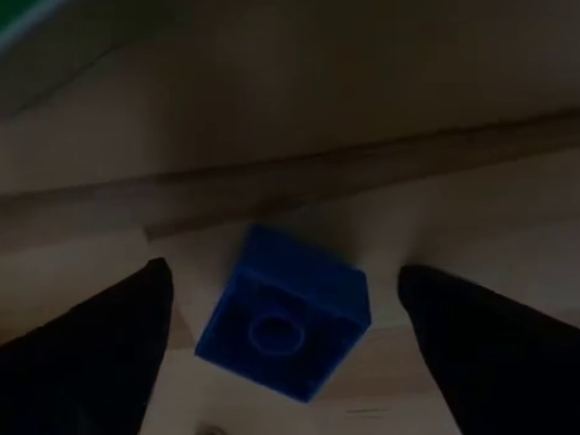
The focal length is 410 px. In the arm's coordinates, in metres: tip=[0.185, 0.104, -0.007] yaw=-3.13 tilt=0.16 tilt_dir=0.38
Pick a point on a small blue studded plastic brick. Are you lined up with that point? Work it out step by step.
Small blue studded plastic brick: at (290, 319)
Where the gripper would land: (296, 282)
Offset right in the picture ≈ 0.000 m
Offset up in the picture ≈ 0.001 m
Picture right, in the arm's axes = (cos(yaw), sin(yaw)) = (cos(-3.13), sin(-3.13)) = (-1.000, -0.012)
Picture up, in the arm's axes = (-sin(yaw), cos(yaw)) = (0.012, -1.000)
Move = offset right · picture right + offset up · picture up = 0.000 · (-1.000, -0.012) + 0.001 · (0.012, -1.000) = (0.000, -0.001) m
New position = tip + move = (0.185, 0.104) + (0.000, -0.001) = (0.185, 0.103) m
Length of the move = √(0.000² + (-0.001)²) = 0.001 m
Lined up (within 0.02 m)? 0.001 < 0.02, so yes
